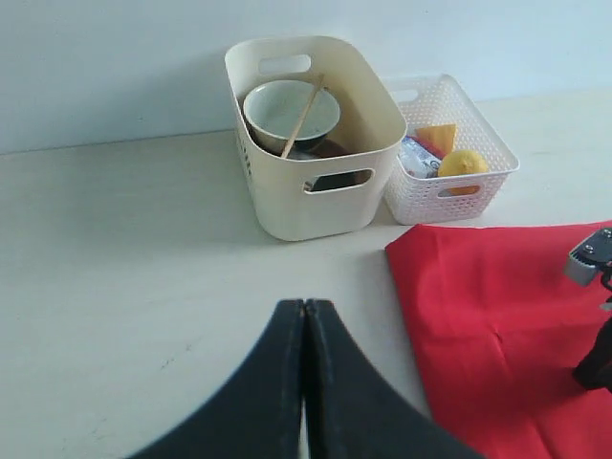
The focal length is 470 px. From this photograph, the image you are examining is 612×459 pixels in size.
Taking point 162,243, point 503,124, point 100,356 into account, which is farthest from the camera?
point 503,124

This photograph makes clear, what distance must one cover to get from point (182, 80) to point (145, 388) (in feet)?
1.291

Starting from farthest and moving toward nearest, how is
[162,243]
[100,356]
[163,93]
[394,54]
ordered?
[394,54] → [163,93] → [162,243] → [100,356]

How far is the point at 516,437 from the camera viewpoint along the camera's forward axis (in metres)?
0.428

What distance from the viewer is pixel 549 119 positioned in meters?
0.789

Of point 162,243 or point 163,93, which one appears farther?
point 163,93

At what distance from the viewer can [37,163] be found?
0.641 metres

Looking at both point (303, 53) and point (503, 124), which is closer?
point (303, 53)

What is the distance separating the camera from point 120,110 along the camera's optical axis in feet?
2.124

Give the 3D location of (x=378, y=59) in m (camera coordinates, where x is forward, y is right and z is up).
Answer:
(0.699, 0.109, 0.219)

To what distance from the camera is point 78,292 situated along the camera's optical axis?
0.511 metres

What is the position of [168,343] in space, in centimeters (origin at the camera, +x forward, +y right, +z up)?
(47.6, -13.6, -13.6)

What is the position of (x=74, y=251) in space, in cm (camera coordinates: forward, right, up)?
(54.6, -26.5, -5.0)

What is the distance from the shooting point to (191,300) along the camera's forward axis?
1.674 ft

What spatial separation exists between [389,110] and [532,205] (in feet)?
0.840

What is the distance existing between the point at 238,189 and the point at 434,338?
308 mm

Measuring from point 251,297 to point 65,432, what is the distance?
206 millimetres

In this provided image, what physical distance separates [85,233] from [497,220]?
518 mm

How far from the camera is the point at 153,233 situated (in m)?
0.570

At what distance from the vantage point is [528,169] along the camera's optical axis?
695 millimetres

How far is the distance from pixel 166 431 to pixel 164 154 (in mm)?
378

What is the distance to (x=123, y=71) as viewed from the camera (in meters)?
0.610

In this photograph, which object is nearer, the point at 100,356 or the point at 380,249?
the point at 100,356
